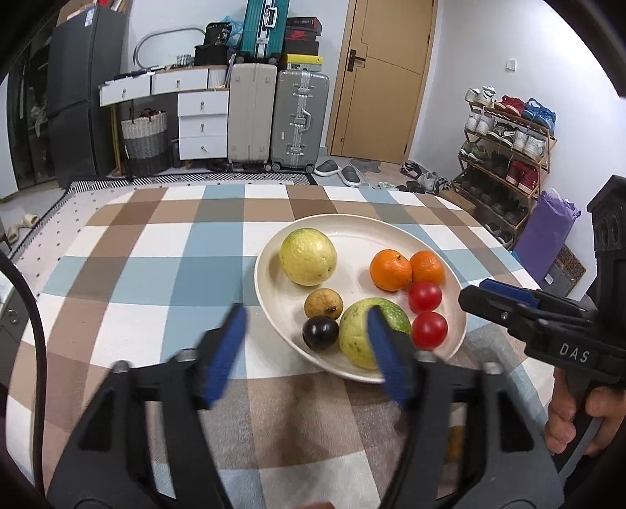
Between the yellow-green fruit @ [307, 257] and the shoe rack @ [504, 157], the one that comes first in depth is the yellow-green fruit.
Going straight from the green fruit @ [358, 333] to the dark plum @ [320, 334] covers 2.9 centimetres.
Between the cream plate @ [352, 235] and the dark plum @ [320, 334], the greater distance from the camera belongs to the cream plate.
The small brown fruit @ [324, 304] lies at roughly 18.3 centimetres from the camera.
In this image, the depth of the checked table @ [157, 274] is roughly 21.2 centimetres.
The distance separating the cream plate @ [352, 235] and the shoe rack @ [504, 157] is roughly 173.1 centimetres.
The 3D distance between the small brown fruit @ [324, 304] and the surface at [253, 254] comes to 11.0 centimetres.
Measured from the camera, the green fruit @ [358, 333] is 14.4 centimetres away.
